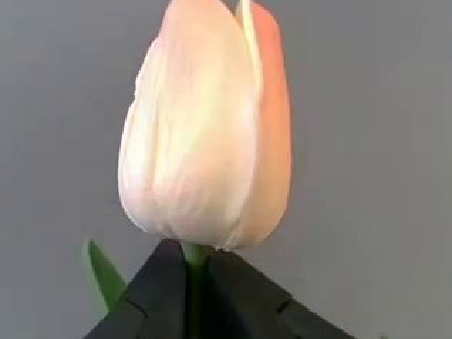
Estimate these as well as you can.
At its longest, the cream tulip measures roughly 4.5 cm.
Measured across, the cream tulip comes to 3.2 cm.
Going straight from the stem at (195, 251) to the cream tulip at (203, 160) covers 2.1 cm.
The camera sees the cream tulip at a depth of 8.5 cm.
